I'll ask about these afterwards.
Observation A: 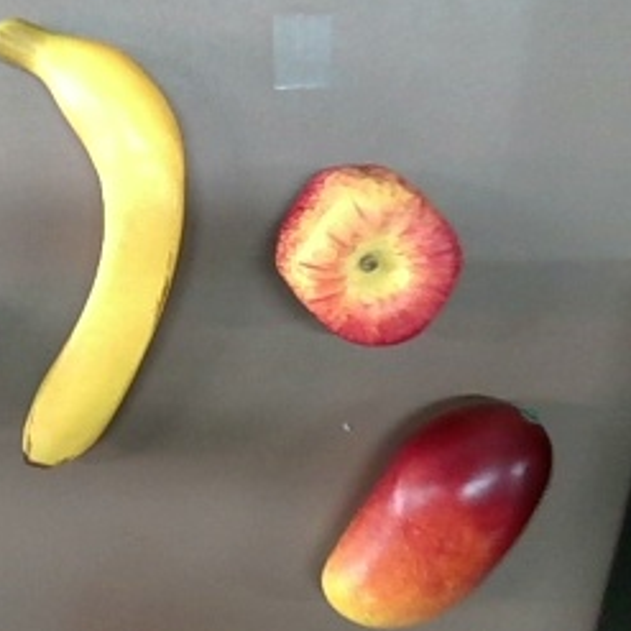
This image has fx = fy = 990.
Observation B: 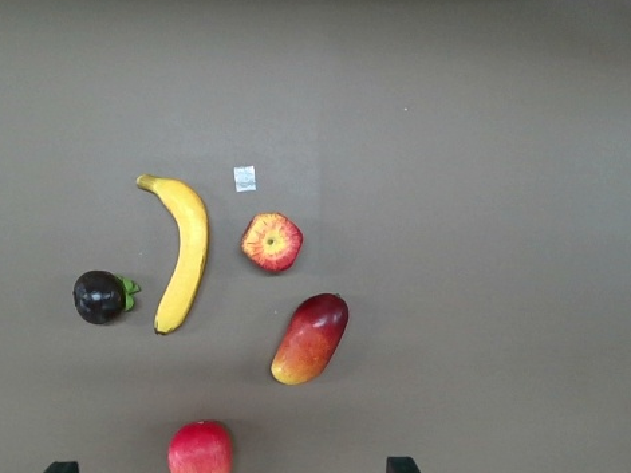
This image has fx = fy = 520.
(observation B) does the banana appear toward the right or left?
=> left
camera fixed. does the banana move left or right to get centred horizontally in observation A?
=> right
